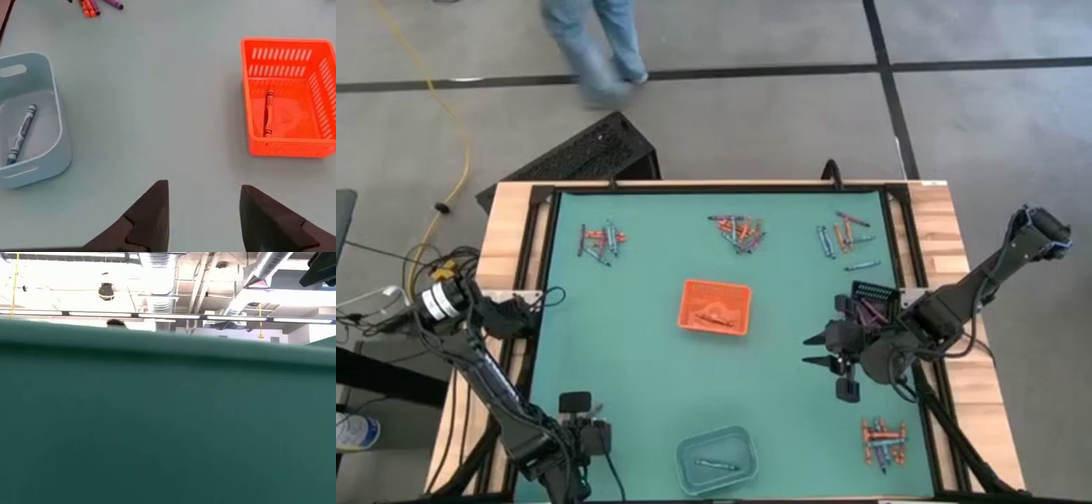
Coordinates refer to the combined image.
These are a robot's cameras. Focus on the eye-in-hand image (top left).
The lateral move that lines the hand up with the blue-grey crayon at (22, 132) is 206 mm left.
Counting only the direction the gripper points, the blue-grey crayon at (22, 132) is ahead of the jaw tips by 230 mm.
